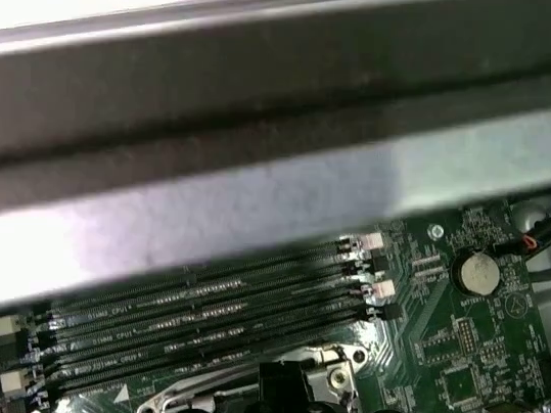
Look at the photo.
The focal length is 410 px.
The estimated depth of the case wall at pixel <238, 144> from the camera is 1.3 inches.
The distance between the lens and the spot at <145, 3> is 8.2 inches.
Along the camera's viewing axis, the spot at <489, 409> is 7.4 inches out.
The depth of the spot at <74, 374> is 6.2 inches.
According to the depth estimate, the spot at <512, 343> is 7.8 inches from the camera.
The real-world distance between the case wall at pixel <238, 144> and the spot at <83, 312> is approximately 6.2 inches.
